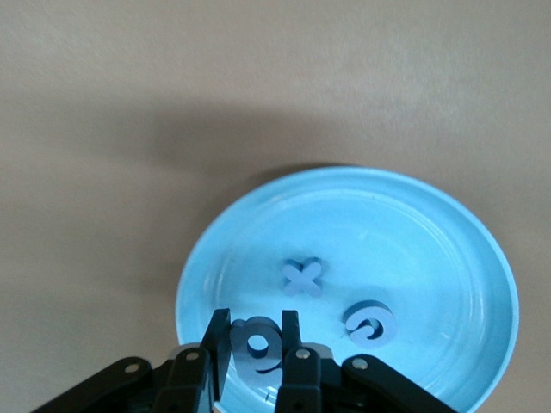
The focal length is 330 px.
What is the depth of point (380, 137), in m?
0.187
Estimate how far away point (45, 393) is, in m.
0.253
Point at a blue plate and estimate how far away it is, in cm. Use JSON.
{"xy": [394, 243], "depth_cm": 19.8}
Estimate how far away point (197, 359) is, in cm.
11.4
